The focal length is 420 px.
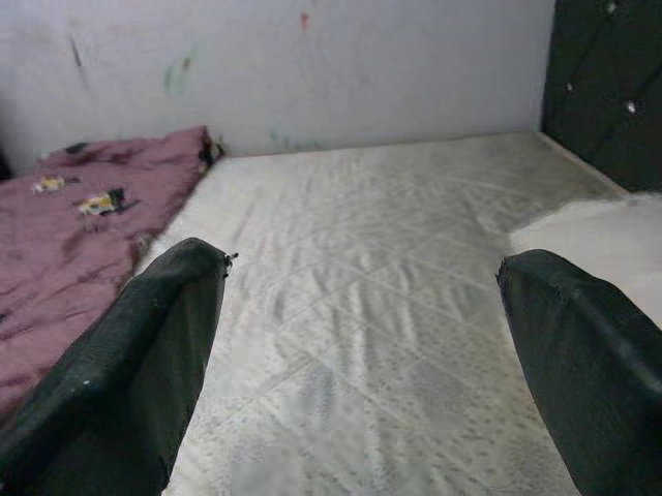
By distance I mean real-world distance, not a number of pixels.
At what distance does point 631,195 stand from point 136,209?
3.791 feet

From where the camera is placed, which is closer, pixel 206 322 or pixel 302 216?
pixel 206 322

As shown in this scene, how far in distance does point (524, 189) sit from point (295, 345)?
68.3 cm

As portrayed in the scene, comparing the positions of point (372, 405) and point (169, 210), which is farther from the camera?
point (169, 210)

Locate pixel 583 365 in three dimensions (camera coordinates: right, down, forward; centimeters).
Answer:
(4.2, 2.1, 7.0)

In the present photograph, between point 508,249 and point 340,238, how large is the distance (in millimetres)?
324

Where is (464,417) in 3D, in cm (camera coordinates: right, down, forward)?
(15.1, 20.3, 48.2)

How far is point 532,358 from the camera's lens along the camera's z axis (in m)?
0.090

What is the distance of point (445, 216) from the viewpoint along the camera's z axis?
0.906m

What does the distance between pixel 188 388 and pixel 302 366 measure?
20.30 inches

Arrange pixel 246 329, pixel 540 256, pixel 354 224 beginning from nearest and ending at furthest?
1. pixel 540 256
2. pixel 246 329
3. pixel 354 224

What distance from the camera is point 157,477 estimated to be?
68 millimetres

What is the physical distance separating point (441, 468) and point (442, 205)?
629mm

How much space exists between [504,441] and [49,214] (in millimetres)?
1175

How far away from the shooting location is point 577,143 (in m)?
1.078

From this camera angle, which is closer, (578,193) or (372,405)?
(372,405)

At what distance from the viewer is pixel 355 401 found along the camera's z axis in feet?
1.691

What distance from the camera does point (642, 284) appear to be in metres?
0.453

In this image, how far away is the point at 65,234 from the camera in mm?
969

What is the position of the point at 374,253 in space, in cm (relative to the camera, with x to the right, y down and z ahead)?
(7.9, 2.1, 80.3)

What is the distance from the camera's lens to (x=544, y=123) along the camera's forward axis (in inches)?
49.79

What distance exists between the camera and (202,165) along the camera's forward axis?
1.301 meters

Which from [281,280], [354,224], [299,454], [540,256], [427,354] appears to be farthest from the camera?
[354,224]
